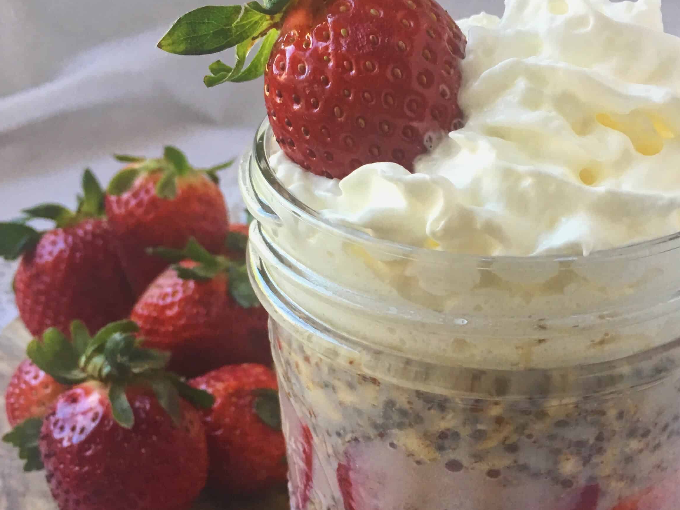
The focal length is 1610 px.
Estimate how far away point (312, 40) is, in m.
0.25
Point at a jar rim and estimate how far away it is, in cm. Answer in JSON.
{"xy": [514, 259], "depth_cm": 23.5}
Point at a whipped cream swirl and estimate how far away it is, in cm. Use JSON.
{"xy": [560, 138], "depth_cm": 24.8}
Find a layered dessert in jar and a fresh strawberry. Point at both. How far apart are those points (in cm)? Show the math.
Layered dessert in jar: at (496, 332), depth ≈ 24.2 cm
Fresh strawberry: at (340, 59), depth ≈ 24.6 cm
Difference in the image plane ≈ 4.8 cm
Depth difference = 24.6 − 24.2 = 0.4 cm
Distance = √(difference in the image plane² + depth difference²) = √(4.8² + 0.4²) = 4.8 cm
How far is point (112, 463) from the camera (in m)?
0.32
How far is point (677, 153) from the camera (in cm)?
25.2
